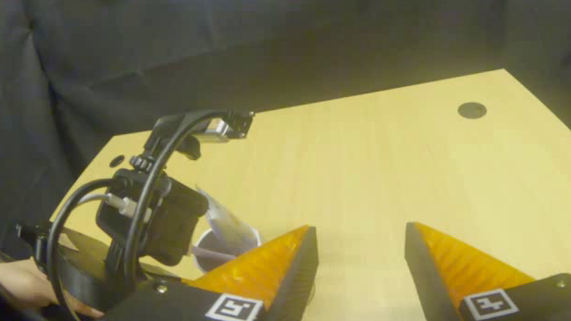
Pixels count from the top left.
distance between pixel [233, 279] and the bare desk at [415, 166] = 0.34m
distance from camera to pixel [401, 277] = 0.27m
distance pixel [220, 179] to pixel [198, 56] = 0.35m
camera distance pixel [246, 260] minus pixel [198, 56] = -0.52m
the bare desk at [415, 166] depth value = 0.39m
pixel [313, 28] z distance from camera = 0.53m
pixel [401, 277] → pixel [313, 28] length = 0.51m
